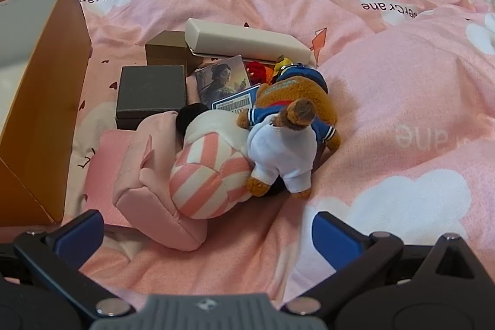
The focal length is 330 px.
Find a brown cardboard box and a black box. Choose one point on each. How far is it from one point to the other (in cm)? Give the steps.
Brown cardboard box: pixel (167, 49), depth ~ 39.2 cm
Black box: pixel (148, 90), depth ~ 33.3 cm
Difference across the image ~ 6.2 cm
Depth difference = 39.2 - 33.3 = 5.9 cm
Distance = sqrt(difference across the image**2 + depth difference**2) = sqrt(6.2**2 + 5.9**2) = 8.6 cm
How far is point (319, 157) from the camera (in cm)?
23.5
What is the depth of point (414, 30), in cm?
28.2
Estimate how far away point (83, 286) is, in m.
0.061
